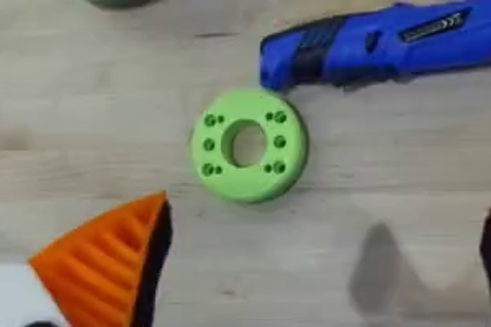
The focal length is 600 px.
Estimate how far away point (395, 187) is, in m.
0.442
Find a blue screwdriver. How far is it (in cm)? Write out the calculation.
Location: (403, 41)
Endpoints: (413, 6), (424, 72)
Apparent span = sqrt((424 - 413)^2 + (72 - 6)^2) = 67 px
Real span: about 4.7 cm
Distance from the camera = focal length * real span / apparent span = 600 * 4.7 / 67 = 42.1 cm
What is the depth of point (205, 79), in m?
0.495
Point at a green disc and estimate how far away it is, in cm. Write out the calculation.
Location: (254, 183)
Endpoints: (190, 146), (306, 146)
Apparent span = 306 - 190 = 116 px
Real span: about 9.2 cm
Distance from the camera = focal length * real span / apparent span = 600 * 9.2 / 116 = 47.6 cm
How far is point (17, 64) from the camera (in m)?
0.547
